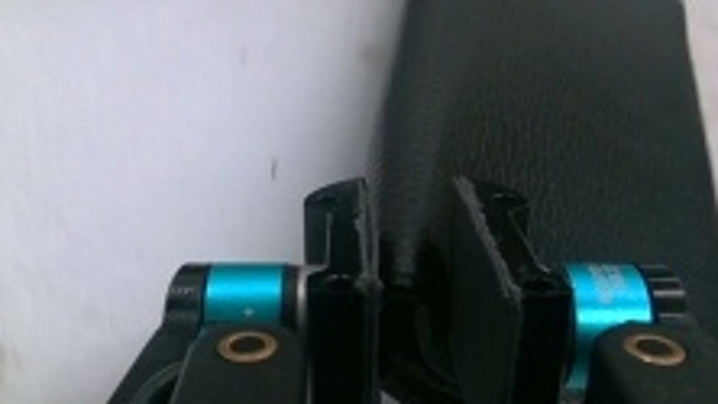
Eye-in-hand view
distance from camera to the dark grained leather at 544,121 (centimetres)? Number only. 18.0
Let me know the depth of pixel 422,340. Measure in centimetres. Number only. 10.5
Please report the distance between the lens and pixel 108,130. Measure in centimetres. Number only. 16.7
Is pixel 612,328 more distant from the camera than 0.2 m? No.
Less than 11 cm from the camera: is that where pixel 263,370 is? Yes.
